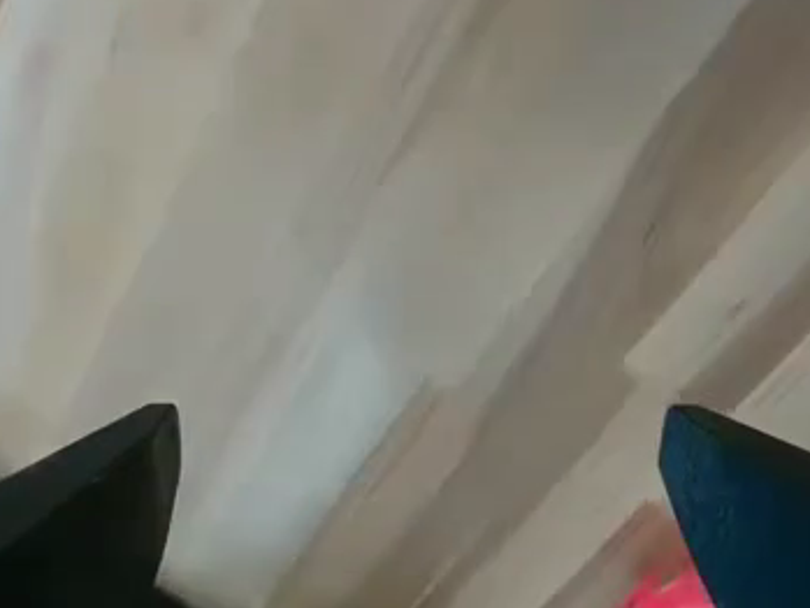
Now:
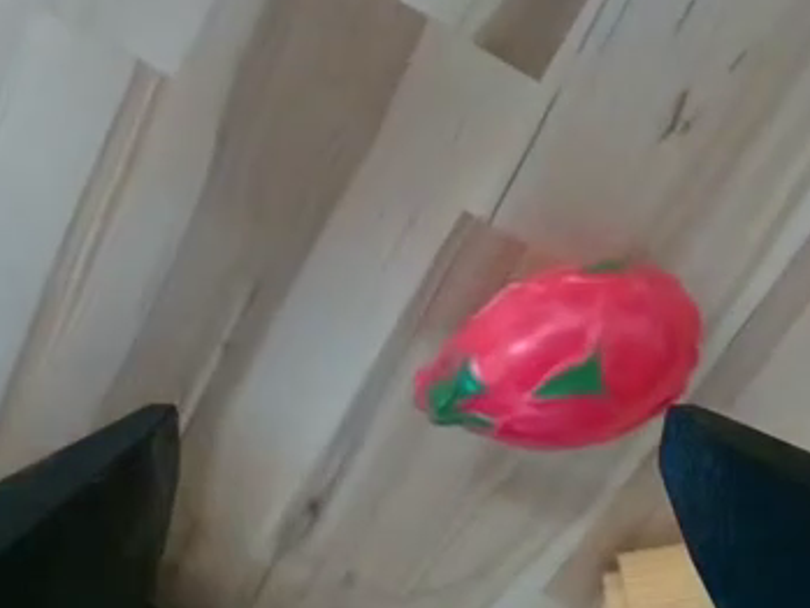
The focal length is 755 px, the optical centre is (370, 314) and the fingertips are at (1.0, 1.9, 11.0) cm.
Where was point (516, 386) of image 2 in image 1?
out of view
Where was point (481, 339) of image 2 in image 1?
[658, 607]
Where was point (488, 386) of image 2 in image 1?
out of view
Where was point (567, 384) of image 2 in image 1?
out of view
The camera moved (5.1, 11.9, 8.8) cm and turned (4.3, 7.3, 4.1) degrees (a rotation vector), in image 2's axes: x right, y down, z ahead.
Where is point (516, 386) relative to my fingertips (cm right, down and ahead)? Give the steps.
Match in image 1: out of view, so can't triangulate
Depth by eye ~ 18.4 cm
Right of the camera = (x - centre x) * depth / focal length = (516 - 370) * 18.4 / 755 = 3.6 cm
Down from the camera = (y - centre y) * depth / focal length = (386 - 314) * 18.4 / 755 = 1.8 cm
From the fingertips = (right, down, depth) - fingertips = (3.6, 1.8, 18.4) - (1.0, 1.9, 11.0) = (2.6, -0.1, 7.4) cm
Would closing now pinch that exact spot? no
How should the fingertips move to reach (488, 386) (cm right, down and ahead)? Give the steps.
Match in image 1: out of view, so can't triangulate
Depth by eye ~ 18.6 cm
Right of the camera = (x - centre x) * depth / focal length = (488 - 370) * 18.6 / 755 = 2.9 cm
Down from the camera = (y - centre y) * depth / focal length = (386 - 314) * 18.6 / 755 = 1.8 cm
From the fingertips = (right, down, depth) - fingertips = (2.9, 1.8, 18.6) - (1.0, 1.9, 11.0) = (1.9, -0.1, 7.6) cm
Would closing now pinch that exact spot? no
